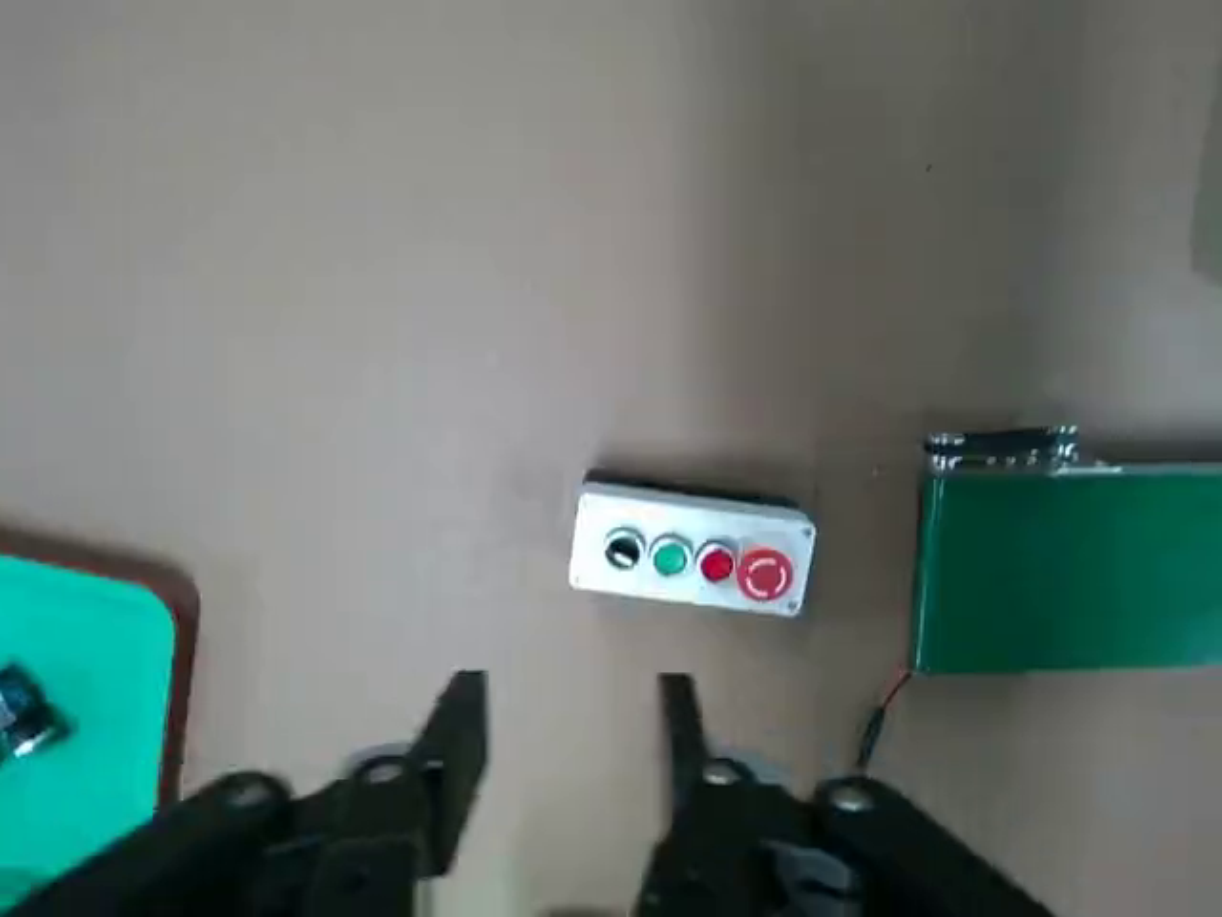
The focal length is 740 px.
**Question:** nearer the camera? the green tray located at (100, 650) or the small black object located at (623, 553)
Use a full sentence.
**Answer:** The nearer to the camera, of the green tray located at (100, 650) and the small black object located at (623, 553), is the small black object.

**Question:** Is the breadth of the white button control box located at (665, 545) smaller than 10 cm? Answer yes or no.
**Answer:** Yes

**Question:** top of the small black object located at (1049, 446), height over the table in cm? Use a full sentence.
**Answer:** The top of the small black object located at (1049, 446) is 6.1 cm above the table.

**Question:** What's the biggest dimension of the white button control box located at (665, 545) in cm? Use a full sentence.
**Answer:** The longest side of the white button control box located at (665, 545) is approximately 16.8 cm.

